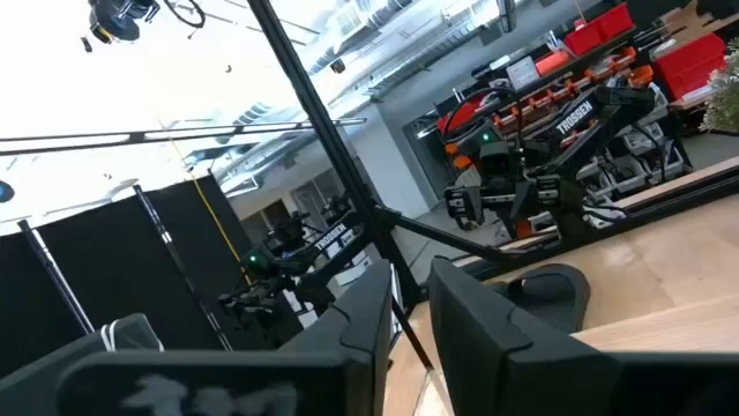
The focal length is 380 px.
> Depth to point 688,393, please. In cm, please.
Around 3.5 cm.
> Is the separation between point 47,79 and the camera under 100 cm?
no
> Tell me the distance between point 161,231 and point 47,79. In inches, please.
Approximately 70.2 in.
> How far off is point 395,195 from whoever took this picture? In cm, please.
Roughly 510.2 cm from the viewpoint.
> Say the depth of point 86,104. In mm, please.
Around 3139 mm.
